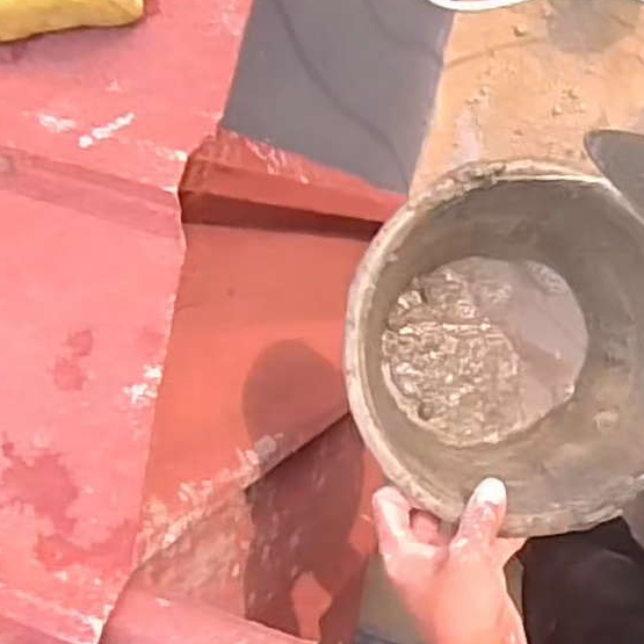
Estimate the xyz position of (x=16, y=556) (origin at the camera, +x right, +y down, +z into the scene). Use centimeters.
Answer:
(-17.9, 14.1, 55.4)

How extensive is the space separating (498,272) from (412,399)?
12.8 centimetres

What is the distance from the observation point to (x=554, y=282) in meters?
0.692

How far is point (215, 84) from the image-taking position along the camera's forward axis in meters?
0.483

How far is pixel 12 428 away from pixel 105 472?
0.217 ft

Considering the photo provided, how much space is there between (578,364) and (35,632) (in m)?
0.434

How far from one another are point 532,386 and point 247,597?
1.211 feet

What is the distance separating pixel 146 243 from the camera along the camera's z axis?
487 millimetres

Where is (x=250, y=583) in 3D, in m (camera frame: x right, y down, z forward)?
(-0.067, 0.258, 0.874)

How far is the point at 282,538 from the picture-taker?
931mm

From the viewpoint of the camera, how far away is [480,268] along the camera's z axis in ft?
2.332

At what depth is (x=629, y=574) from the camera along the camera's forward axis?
0.782m

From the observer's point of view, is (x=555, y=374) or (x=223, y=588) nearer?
(x=555, y=374)

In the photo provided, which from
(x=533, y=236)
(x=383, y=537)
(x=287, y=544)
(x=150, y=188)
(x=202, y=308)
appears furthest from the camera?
(x=287, y=544)

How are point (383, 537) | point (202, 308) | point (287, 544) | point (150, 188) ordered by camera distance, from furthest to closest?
point (287, 544)
point (202, 308)
point (383, 537)
point (150, 188)

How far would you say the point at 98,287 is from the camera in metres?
0.505

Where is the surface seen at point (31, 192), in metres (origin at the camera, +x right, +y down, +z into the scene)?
(-0.157, -0.072, 0.511)

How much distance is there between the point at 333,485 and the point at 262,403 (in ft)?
0.791

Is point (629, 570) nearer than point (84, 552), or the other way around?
point (84, 552)

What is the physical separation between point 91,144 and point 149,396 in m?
0.140

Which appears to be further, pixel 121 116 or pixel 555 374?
pixel 555 374

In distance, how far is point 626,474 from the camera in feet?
1.888

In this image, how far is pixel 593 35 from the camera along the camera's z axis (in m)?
1.253
